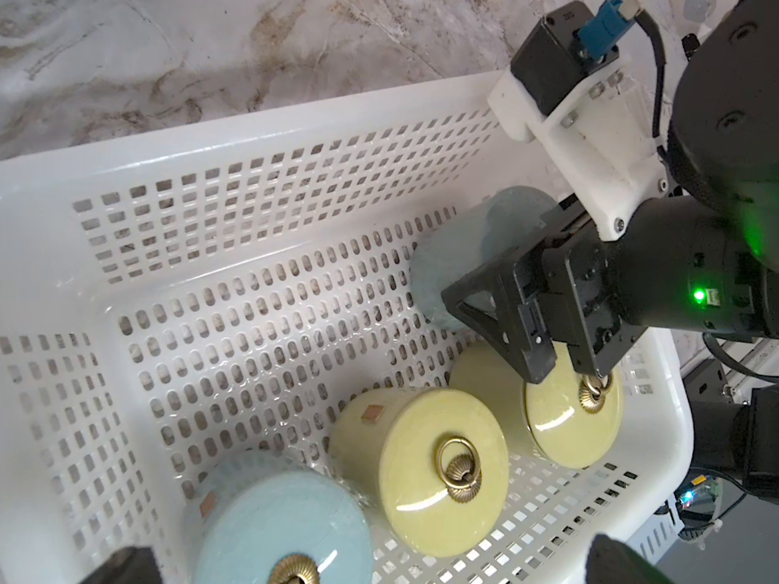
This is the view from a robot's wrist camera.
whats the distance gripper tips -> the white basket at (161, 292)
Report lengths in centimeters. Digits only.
21.4
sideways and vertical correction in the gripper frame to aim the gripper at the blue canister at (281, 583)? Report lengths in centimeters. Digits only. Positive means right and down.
[-3.7, 8.6]
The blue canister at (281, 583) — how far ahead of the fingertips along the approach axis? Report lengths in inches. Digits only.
2.1
